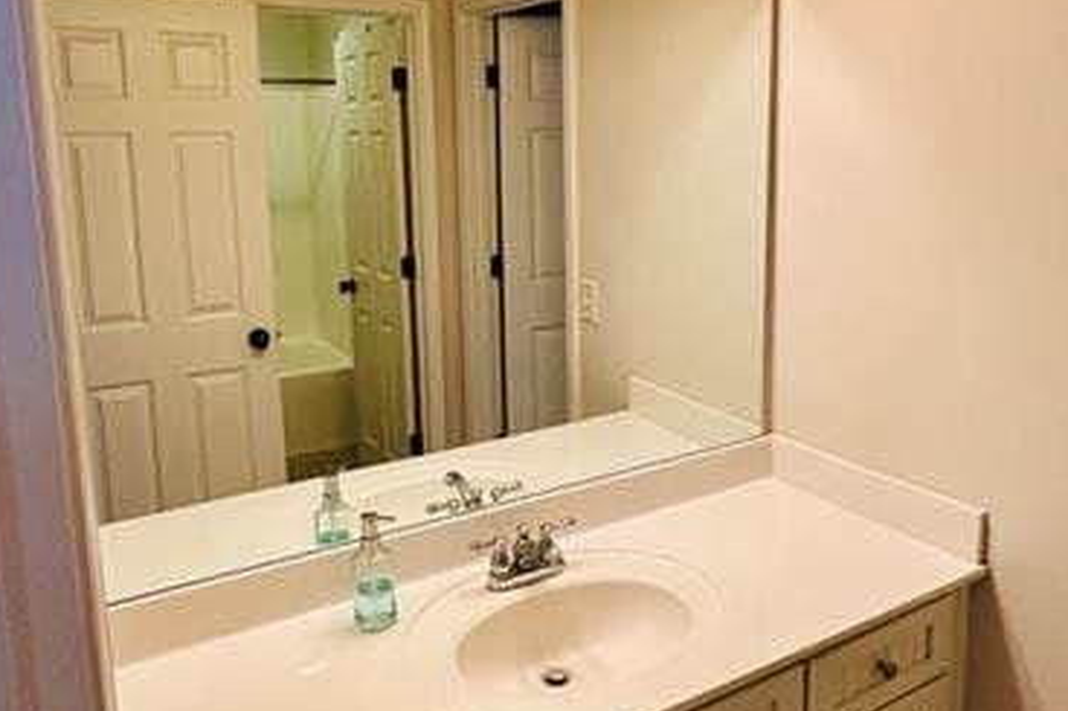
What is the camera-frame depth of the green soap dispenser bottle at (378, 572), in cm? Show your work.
Edges: (376, 512), (375, 634)
Physical size across the line of sight ≈ 19.8 cm
Size in the image = sqrt((376 - 375)^2 + (634 - 512)^2) = 122 px
Focal length ≈ 930 px
Distance from the camera = focal length * physical size / size in the image = 930 * 19.8 / 122 = 150.9 cm
